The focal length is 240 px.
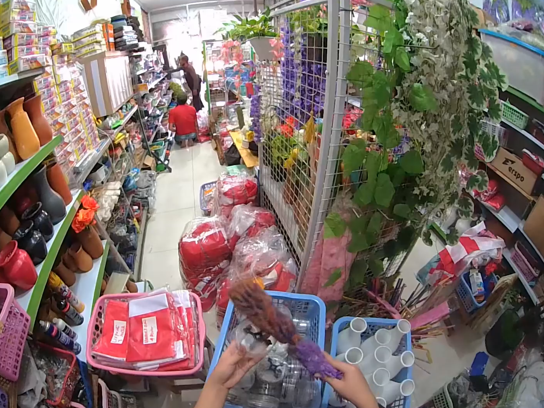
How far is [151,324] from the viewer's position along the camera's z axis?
656mm

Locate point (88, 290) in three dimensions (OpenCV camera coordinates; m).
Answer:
(-0.983, 0.482, 0.944)

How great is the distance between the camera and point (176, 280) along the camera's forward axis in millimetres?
1822

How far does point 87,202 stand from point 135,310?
69.6 cm

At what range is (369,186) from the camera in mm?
688

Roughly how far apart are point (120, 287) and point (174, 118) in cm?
288.2

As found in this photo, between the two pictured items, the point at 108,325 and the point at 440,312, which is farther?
the point at 440,312

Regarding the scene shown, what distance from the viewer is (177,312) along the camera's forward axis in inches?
27.55

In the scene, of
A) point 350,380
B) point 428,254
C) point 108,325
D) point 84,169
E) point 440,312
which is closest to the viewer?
point 350,380

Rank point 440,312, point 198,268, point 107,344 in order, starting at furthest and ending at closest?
point 198,268 → point 440,312 → point 107,344

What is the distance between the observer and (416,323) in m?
0.951

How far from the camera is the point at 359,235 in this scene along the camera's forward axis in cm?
79.1

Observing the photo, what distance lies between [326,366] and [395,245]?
0.730m

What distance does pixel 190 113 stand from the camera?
10.544 feet

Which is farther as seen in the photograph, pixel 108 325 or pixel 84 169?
pixel 84 169

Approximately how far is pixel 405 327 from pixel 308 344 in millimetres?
480

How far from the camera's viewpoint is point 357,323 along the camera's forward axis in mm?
675

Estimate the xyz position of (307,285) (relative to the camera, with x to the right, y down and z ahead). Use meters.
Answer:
(0.164, 0.364, 1.019)

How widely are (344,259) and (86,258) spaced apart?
1314 millimetres

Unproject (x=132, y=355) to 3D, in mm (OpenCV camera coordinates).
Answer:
(-436, 499, 551)

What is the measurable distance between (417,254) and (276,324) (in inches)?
79.67

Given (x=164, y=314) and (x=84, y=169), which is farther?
(x=84, y=169)

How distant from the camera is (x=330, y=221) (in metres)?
0.770
